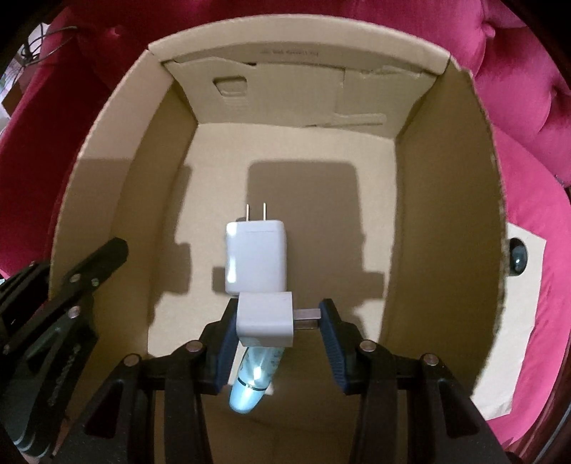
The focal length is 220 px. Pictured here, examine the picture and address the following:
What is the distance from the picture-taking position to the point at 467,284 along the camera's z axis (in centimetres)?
7.3

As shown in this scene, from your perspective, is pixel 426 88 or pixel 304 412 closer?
pixel 426 88

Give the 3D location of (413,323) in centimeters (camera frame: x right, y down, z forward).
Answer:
(8.6, 5.0, 11.9)

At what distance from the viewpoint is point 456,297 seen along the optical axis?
7.9 cm

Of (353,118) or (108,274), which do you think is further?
(353,118)

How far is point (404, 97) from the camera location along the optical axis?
118 millimetres

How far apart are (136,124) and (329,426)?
287 mm

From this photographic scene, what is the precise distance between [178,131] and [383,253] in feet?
0.693

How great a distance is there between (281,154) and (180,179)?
99 millimetres

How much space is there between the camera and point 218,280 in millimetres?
173

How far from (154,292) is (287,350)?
130mm

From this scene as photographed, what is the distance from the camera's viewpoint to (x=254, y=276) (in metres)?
0.144

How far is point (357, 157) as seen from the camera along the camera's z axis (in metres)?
0.176

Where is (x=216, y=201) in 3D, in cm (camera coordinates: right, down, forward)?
(-5.7, -4.0, 18.4)

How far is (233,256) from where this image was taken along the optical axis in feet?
0.485

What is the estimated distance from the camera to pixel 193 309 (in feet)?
0.564
